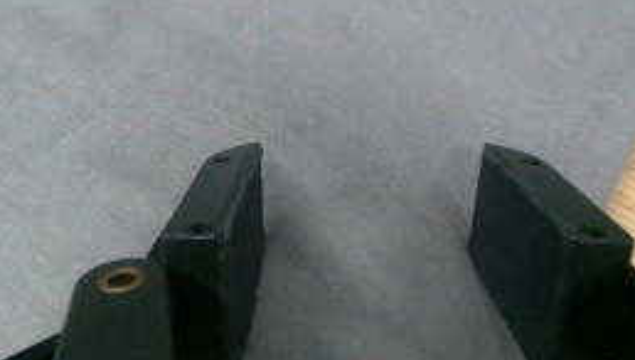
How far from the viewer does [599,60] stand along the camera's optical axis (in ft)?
0.407

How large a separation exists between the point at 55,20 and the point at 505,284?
0.434 feet

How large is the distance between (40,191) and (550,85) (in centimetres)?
11.2

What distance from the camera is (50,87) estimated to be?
0.127 metres

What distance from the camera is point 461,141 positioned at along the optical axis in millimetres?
110

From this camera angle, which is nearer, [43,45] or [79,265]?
[79,265]

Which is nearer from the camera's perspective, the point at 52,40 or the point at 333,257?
the point at 333,257

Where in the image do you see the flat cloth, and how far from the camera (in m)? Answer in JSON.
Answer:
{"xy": [168, 20], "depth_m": 0.141}

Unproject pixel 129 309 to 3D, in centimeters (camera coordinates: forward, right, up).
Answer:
(6.0, -2.1, -1.5)

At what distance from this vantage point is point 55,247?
0.331 ft

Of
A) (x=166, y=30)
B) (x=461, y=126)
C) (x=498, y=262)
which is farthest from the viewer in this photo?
(x=166, y=30)

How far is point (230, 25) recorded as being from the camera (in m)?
0.138

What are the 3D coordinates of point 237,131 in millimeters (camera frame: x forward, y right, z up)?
(115, -17, 10)

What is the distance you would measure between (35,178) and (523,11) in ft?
0.400

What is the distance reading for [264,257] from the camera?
0.098 meters

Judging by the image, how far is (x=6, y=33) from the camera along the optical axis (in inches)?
5.61

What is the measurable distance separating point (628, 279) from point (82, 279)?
6.8 centimetres

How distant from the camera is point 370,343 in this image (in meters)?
0.089
